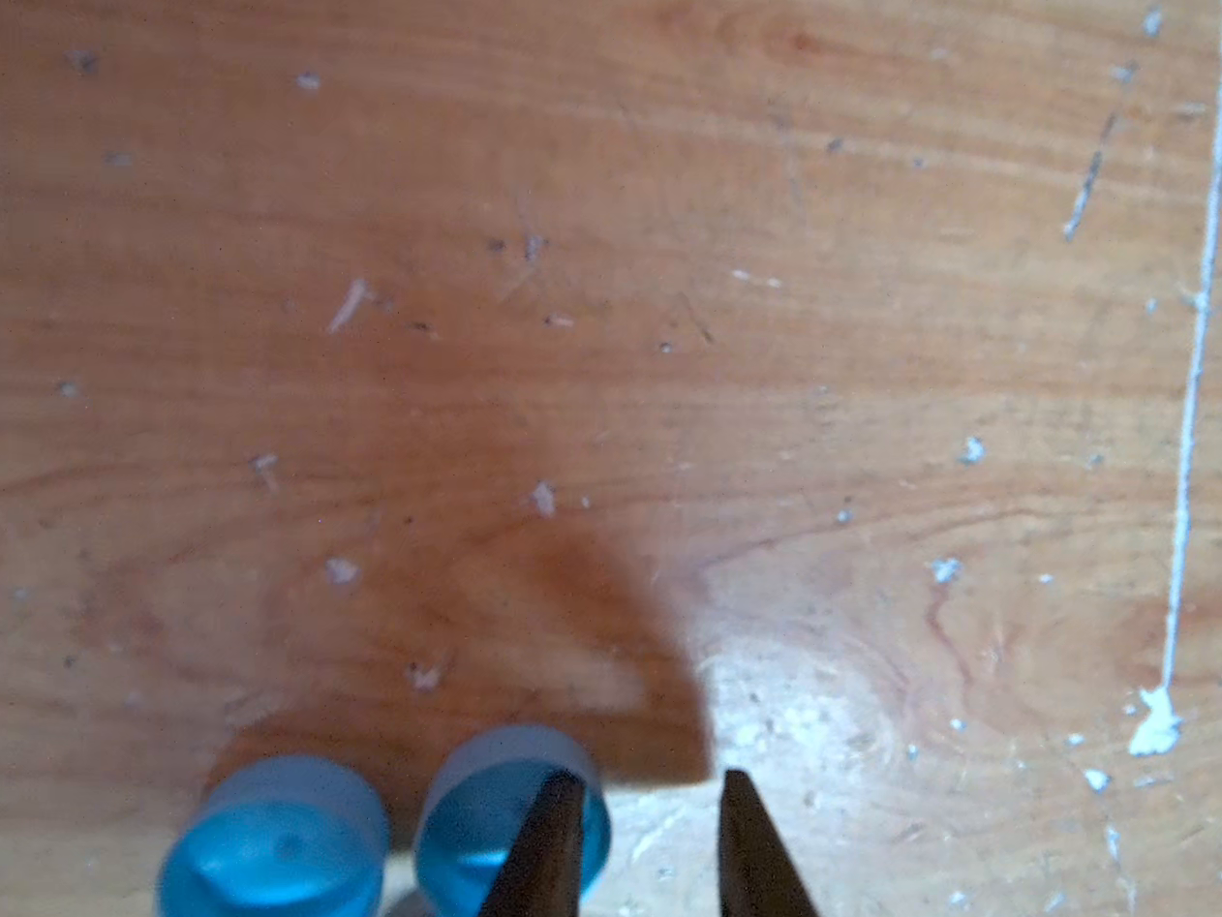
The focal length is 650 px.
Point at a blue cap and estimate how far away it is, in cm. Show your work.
Position in the image: (269, 882)
Edges: (171, 849), (380, 884)
Apparent span = √((380 - 171)² + (884 - 849)²) = 212 px
Physical span ≈ 2.6 cm
Depth = focal length × physical span / apparent span = 650 × 2.6 / 212 = 8.0 cm
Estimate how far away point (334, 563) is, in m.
0.083
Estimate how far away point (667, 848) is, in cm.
10.3
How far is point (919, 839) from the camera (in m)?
0.113
